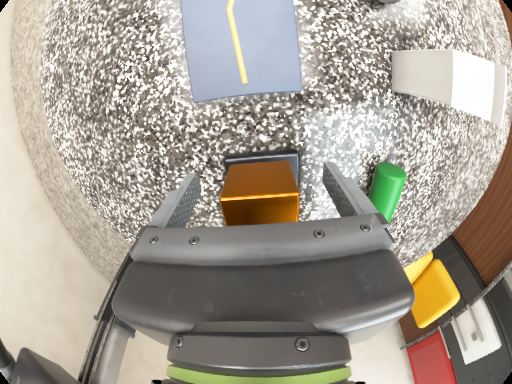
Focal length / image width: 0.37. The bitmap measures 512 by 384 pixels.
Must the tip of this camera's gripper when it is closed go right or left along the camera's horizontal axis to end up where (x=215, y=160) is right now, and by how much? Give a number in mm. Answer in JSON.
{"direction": "left", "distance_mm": 60}

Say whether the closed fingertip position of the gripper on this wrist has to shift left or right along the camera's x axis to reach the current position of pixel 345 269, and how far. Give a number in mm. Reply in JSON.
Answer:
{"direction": "right", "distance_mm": 26}

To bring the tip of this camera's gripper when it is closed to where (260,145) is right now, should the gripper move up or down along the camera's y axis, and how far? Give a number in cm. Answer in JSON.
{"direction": "up", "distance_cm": 4.7}

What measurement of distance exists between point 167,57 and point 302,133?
0.665 ft

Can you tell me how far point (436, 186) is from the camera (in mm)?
267

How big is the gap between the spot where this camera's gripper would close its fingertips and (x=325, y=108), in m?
0.13

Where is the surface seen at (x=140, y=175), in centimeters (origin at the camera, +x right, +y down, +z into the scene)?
(-19.0, -2.7, 26.9)

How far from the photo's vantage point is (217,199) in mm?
291

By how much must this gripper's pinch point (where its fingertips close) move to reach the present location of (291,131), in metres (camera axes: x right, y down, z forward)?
(0.042, -0.064, 0.068)

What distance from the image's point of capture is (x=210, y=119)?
0.22 metres

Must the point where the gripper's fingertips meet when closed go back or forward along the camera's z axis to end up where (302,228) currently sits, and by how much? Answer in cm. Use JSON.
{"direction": "back", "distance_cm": 9.0}

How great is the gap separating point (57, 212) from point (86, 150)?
2460 mm

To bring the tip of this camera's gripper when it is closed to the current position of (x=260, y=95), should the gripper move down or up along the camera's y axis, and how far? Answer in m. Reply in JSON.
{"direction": "up", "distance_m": 0.103}

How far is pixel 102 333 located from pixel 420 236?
1.01 metres

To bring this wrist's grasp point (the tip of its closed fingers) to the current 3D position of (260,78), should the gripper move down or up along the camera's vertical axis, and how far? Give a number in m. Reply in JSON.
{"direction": "up", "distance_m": 0.114}

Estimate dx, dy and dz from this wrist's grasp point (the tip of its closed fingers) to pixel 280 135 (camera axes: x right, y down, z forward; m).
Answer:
(0.028, -0.059, 0.071)

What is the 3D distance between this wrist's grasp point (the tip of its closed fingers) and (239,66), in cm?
12.9

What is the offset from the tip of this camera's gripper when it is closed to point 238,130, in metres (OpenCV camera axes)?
(-0.026, -0.065, 0.069)

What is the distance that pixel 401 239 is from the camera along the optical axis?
349 mm

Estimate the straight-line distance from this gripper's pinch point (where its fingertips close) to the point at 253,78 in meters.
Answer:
0.12
